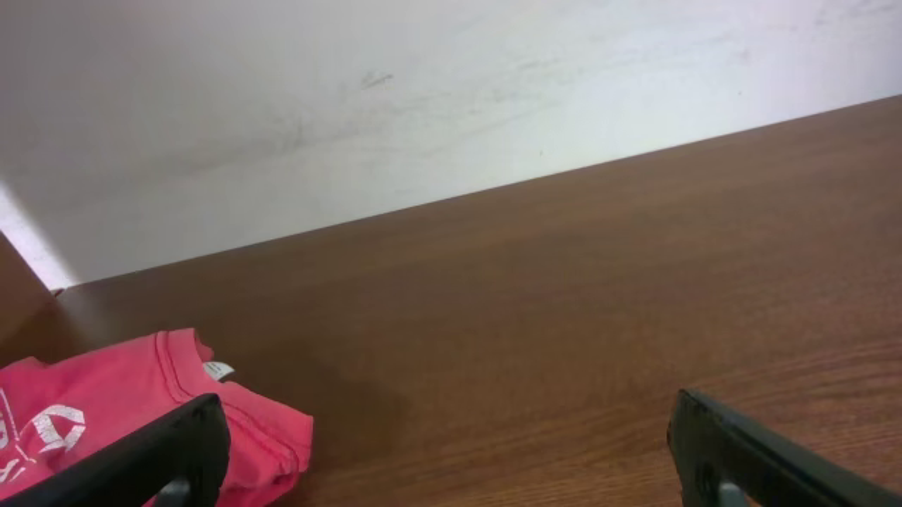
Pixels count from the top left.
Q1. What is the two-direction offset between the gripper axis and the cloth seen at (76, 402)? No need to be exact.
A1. 22cm to the left and 12cm down

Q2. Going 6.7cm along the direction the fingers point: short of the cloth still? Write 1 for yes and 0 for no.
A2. 1

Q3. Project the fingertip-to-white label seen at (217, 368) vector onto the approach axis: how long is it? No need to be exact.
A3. Approximately 16cm

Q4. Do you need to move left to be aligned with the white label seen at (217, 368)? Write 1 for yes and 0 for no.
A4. 1

